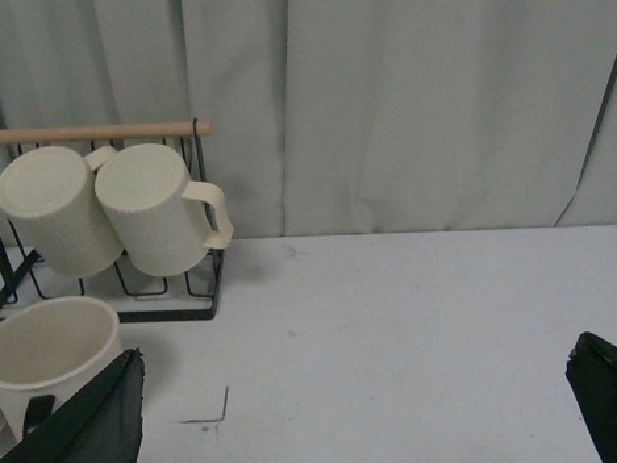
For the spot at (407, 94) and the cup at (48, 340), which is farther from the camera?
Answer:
the spot at (407, 94)
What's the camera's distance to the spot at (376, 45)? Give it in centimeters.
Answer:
49.3 cm
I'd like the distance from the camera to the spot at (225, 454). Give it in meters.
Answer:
0.377 m
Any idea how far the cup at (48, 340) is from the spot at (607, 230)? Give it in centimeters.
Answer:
62.3 cm
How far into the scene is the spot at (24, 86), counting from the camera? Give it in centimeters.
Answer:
50.9 cm
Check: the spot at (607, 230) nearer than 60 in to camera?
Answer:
yes
